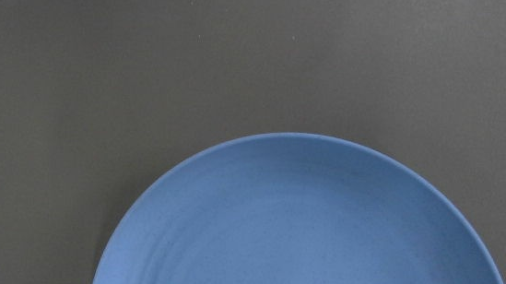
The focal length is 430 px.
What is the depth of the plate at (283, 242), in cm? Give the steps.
Physical size ≈ 20.9 cm
Edges: (105, 250), (486, 250)
Size in pixels = 486 - 105 = 381 px
Depth = focal length × physical size / size in pixels = 430 × 20.9 / 381 = 23.6 cm
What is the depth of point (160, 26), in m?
0.285
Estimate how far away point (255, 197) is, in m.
0.259
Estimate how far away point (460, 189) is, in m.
0.249
